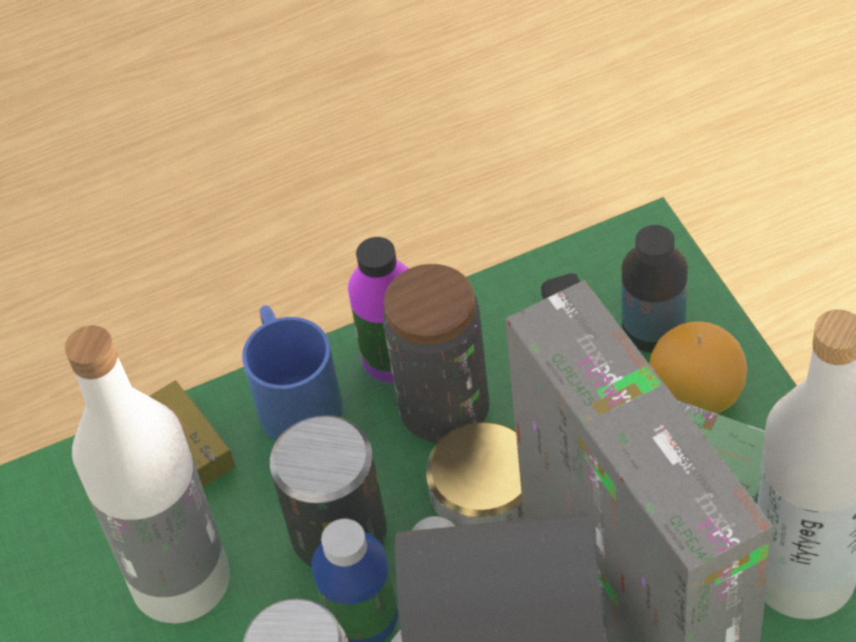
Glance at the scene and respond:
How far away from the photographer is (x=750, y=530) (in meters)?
1.08

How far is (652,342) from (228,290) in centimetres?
99.1

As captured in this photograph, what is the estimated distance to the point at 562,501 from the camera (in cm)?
126.3

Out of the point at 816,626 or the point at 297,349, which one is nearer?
the point at 816,626

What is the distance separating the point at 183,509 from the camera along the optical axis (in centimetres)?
129.7

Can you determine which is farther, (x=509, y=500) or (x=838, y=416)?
(x=509, y=500)

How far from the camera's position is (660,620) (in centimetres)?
117.0

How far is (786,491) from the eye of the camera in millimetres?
1234

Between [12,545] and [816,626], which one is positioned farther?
[12,545]

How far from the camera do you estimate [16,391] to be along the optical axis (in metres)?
2.32

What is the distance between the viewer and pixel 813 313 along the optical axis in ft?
7.49

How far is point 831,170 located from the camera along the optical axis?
2.42 m

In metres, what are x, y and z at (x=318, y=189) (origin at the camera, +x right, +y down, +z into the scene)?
(-0.144, -0.173, 2.474)

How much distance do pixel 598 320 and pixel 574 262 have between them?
388 mm

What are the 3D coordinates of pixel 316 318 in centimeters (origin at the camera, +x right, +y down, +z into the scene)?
(-13.9, -0.4, 234.6)

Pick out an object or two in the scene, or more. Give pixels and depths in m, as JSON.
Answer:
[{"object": "bottle", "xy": [814, 479], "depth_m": 1.207}, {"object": "mug", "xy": [290, 363], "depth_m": 1.503}]

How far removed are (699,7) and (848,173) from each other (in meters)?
0.36
